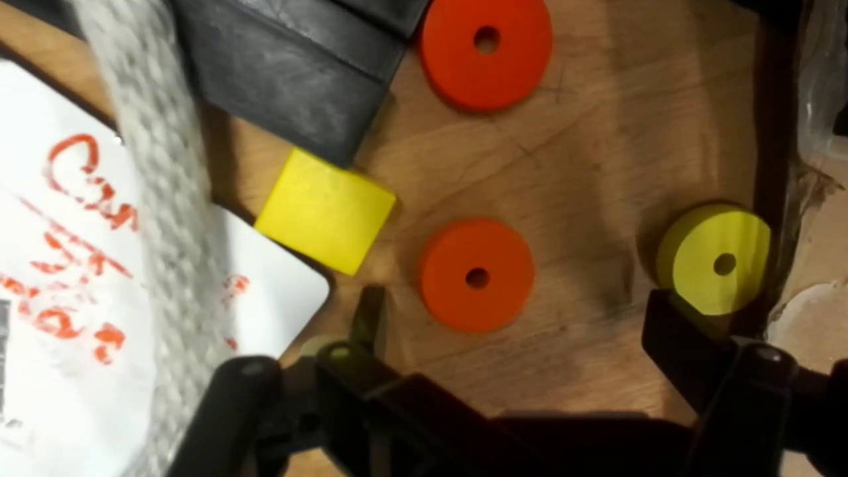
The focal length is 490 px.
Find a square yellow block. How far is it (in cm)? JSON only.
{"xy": [324, 212], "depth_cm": 13.7}
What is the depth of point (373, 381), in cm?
10.1
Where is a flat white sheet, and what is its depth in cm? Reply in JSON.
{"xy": [73, 403], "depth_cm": 14.9}
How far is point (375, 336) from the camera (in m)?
0.128
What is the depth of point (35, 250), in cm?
13.6
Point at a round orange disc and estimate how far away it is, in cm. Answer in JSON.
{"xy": [476, 303], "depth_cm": 15.0}
